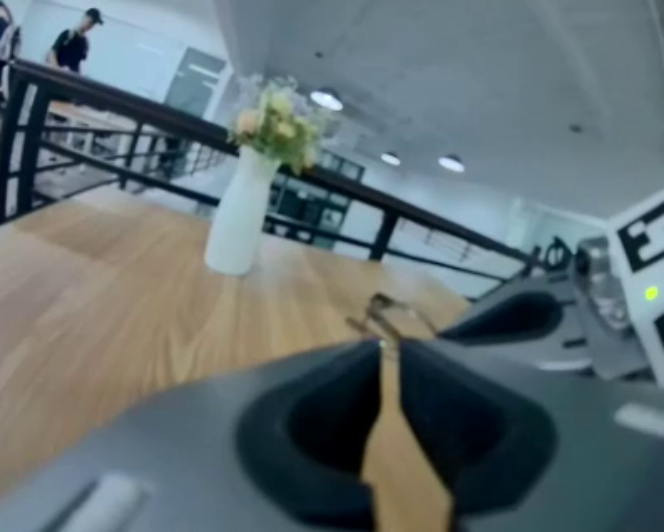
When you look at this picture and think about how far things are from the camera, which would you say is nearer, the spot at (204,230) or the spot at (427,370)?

the spot at (427,370)

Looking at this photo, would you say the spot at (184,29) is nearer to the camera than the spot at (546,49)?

no

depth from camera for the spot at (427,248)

6.39 meters

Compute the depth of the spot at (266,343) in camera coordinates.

0.36 meters

